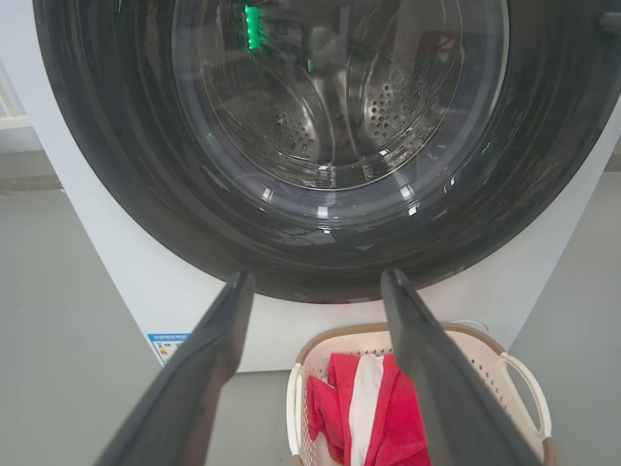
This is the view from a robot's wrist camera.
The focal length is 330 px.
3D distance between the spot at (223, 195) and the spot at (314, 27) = 7.3 inches
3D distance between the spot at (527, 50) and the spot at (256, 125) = 9.9 inches
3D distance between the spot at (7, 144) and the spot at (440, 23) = 55.0 inches
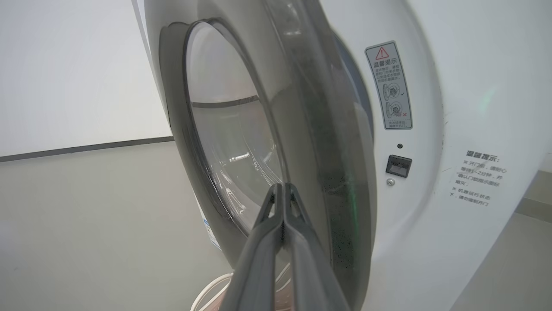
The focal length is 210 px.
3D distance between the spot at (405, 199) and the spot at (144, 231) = 34.0 inches
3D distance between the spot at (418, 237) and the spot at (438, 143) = 4.3 inches
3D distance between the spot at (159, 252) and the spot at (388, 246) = 28.4 inches
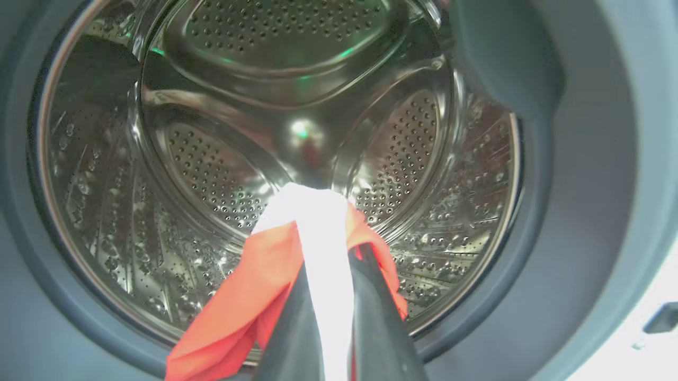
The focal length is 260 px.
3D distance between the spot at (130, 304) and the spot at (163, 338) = 1.6 inches
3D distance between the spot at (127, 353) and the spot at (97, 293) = 1.9 inches
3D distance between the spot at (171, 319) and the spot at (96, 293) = 2.7 inches
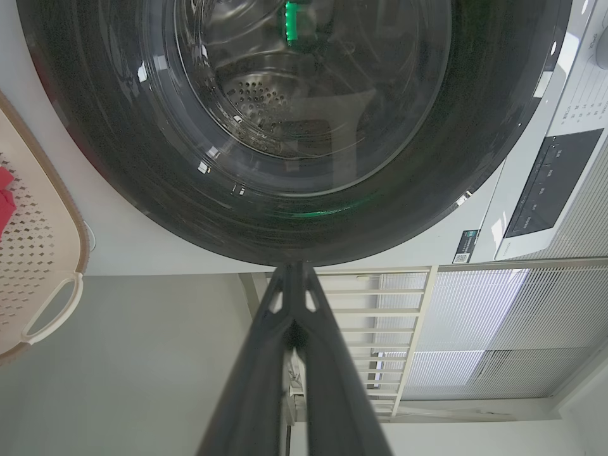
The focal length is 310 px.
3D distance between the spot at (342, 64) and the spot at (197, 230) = 10.2 inches
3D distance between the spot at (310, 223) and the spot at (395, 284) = 57.3 inches
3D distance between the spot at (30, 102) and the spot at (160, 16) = 7.2 inches
